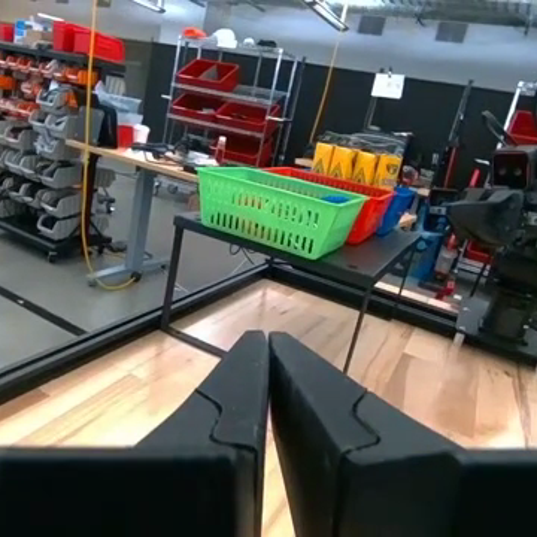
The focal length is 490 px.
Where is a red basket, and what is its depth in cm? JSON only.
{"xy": [193, 73], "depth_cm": 494.5}
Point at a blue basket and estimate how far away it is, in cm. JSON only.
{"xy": [402, 202], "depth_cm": 63.0}
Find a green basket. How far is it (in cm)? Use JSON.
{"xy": [261, 206], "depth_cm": 45.0}
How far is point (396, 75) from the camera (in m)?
4.647
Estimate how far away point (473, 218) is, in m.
0.525
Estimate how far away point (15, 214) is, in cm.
315.6
